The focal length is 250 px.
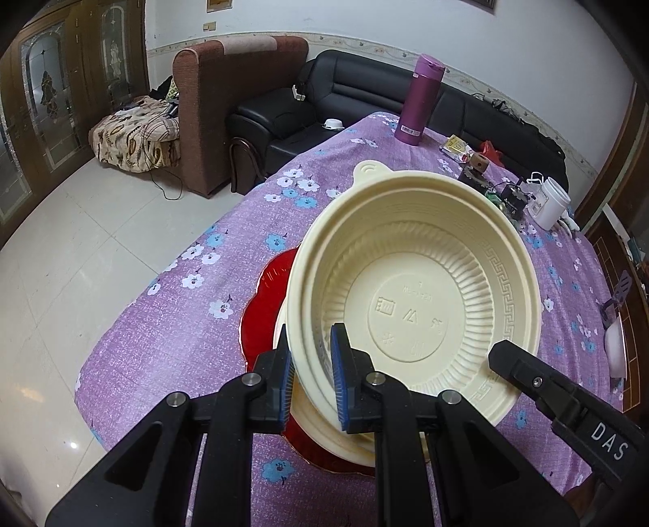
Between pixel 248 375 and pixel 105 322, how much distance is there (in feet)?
4.190

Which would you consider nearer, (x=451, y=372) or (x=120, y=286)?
(x=451, y=372)

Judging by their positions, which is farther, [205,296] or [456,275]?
[205,296]

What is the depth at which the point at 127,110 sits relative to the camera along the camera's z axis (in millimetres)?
1481

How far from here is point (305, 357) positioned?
91 mm

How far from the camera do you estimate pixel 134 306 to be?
0.622 feet

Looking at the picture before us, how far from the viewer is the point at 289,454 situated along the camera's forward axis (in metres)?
0.141

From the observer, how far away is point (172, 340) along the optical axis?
6.94 inches

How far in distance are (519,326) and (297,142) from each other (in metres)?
1.227

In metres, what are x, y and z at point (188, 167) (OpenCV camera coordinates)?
(-0.714, -0.565, 1.237)

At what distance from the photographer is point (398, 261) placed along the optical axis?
0.151 m

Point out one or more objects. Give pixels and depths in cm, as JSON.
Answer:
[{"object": "cream bowl", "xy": [409, 300], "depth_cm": 14.5}, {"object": "worktop", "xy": [170, 324], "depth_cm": 18.4}]

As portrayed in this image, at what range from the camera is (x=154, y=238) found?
1194 millimetres

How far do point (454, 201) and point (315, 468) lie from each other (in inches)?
7.90

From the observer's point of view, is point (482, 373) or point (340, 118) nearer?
point (482, 373)

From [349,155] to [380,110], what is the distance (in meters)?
1.162

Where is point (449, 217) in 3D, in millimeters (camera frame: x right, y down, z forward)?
(83, -29, 134)

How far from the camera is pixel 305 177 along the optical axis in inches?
12.56
